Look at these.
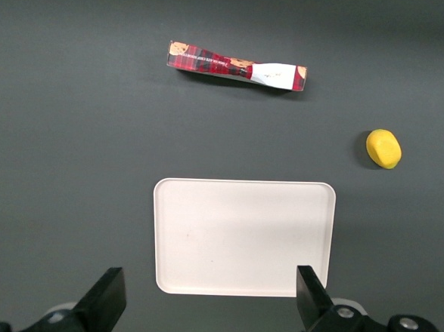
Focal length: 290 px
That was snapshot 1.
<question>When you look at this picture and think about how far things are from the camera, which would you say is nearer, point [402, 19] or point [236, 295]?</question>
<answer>point [402, 19]</answer>
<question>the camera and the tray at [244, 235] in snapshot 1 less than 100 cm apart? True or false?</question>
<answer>true</answer>
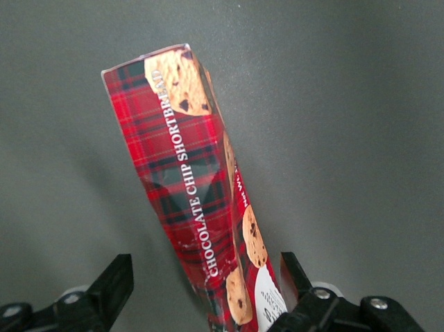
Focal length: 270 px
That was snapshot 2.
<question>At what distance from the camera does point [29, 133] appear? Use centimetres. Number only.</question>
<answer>20.5</answer>
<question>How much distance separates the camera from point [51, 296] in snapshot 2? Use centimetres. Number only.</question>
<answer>22.3</answer>
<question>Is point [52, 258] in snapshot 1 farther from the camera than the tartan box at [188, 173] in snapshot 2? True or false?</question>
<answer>true</answer>
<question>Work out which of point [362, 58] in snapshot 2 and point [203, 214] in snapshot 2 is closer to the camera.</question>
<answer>point [203, 214] in snapshot 2</answer>
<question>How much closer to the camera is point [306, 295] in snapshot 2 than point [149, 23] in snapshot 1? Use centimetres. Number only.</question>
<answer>39.2</answer>
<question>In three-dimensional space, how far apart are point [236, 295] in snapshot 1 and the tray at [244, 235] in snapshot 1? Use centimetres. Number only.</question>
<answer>13.2</answer>
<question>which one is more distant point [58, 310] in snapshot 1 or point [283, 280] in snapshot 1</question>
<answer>point [283, 280] in snapshot 1</answer>
